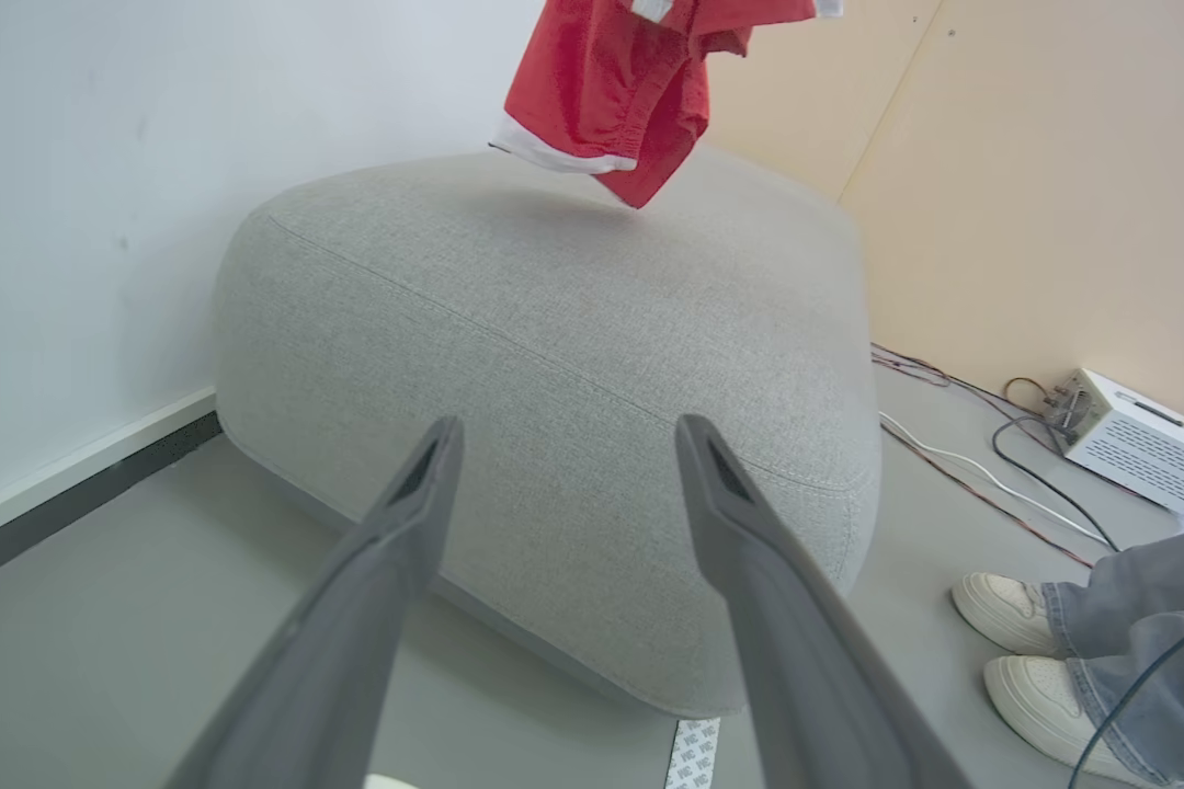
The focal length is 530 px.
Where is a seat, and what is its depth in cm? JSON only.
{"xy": [542, 329], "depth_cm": 37.5}
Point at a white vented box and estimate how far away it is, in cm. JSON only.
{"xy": [1142, 437], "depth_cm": 106.3}
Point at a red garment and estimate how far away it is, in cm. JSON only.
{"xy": [616, 76], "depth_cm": 40.7}
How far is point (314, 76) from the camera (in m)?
0.529
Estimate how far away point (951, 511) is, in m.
0.898
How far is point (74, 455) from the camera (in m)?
0.467
